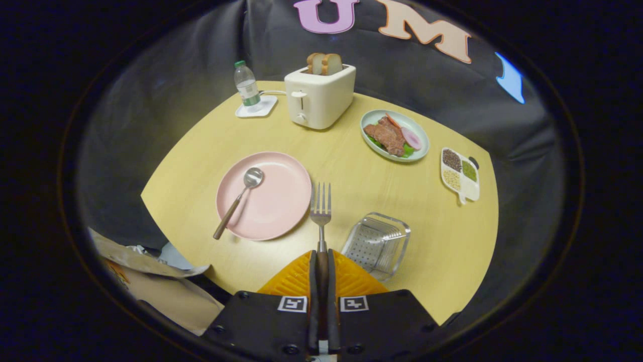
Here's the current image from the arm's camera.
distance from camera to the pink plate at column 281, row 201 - 33 centimeters.
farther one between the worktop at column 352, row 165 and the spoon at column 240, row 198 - The worktop.
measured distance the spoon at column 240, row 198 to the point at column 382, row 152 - 34 centimeters.
